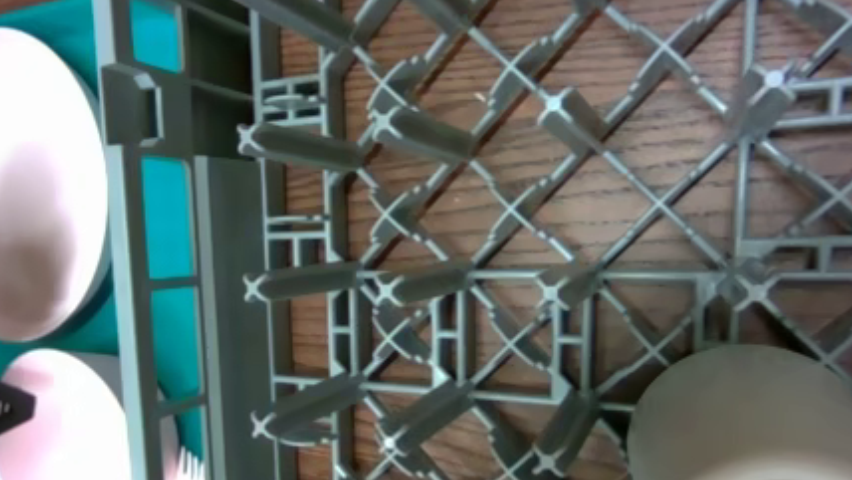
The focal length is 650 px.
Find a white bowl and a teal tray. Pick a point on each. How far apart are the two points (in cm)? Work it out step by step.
White bowl: at (6, 160), depth ≈ 40.6 cm
Teal tray: at (56, 20), depth ≈ 36.9 cm
Gap in the image plane ≈ 8.6 cm
Depth gap = 40.6 - 36.9 = 3.7 cm
Distance = √(gap in the image plane² + depth gap²) = √(8.6² + 3.7²) = 9.4 cm
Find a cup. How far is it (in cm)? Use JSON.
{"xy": [763, 467], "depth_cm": 14.8}
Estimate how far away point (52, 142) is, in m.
0.386
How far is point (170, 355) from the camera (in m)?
0.373
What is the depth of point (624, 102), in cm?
23.6
